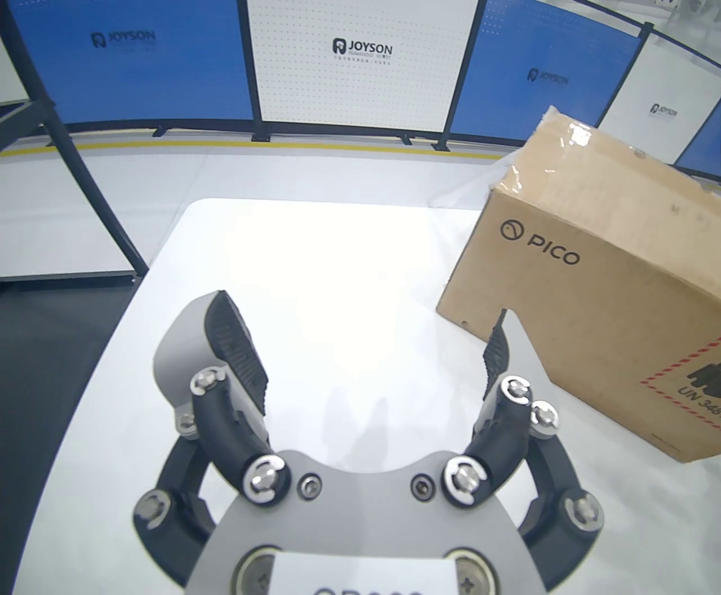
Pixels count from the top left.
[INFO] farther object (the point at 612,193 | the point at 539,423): point at 612,193
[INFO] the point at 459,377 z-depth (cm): 28
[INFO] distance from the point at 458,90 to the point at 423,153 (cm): 51
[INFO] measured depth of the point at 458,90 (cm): 197
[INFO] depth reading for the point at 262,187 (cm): 156
